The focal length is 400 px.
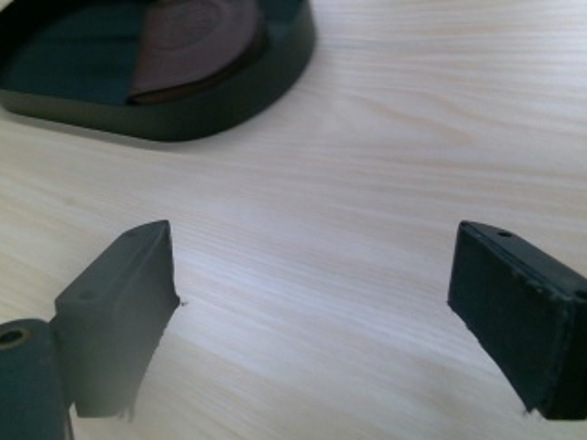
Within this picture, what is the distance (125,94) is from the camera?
275 millimetres

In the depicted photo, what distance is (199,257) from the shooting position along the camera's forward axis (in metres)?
0.191

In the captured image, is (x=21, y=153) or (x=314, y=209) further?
(x=21, y=153)

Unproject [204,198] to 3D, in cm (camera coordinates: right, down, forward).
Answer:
(-4.7, -1.1, 20.9)

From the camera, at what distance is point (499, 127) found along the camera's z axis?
7.46 inches

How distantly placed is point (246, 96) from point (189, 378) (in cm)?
14.6

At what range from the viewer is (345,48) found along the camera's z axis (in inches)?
9.60

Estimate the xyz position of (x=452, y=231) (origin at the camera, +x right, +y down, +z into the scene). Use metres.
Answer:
(0.066, 0.005, 0.169)

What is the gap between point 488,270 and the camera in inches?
3.41

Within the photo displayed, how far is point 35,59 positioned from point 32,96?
11.3 cm

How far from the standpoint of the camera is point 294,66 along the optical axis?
0.230 metres

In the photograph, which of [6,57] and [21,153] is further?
[6,57]

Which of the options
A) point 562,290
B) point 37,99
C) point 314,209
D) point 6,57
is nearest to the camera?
point 562,290

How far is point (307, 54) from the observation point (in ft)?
0.783

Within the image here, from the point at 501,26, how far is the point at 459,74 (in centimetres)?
4.2

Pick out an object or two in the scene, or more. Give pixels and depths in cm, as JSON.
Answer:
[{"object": "tray", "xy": [162, 125], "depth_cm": 22.5}]

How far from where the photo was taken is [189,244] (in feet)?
0.642

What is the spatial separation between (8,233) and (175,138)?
0.117m
